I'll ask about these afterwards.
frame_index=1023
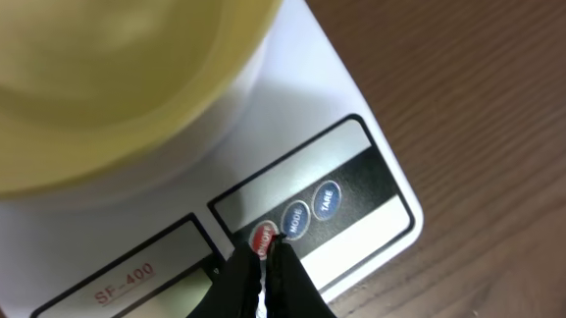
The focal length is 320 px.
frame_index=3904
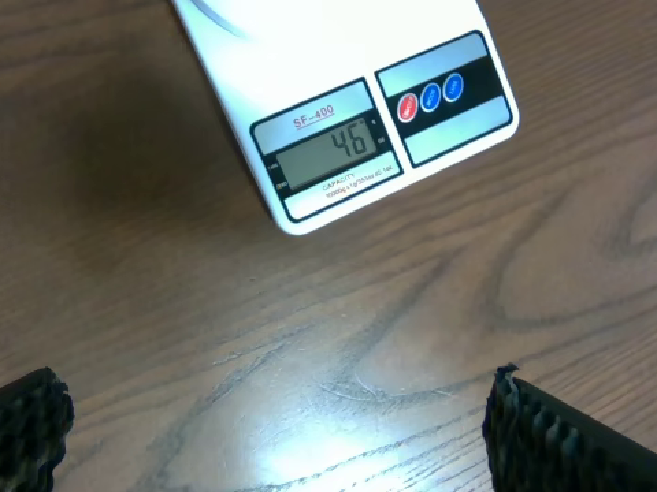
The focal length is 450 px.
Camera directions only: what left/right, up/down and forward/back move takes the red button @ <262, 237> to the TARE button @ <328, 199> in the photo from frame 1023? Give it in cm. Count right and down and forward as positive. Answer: (2.6, -1.4, 0.3)
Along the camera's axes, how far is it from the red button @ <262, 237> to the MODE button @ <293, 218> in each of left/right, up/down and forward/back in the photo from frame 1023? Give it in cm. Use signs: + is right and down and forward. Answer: (1.2, -0.7, 0.2)
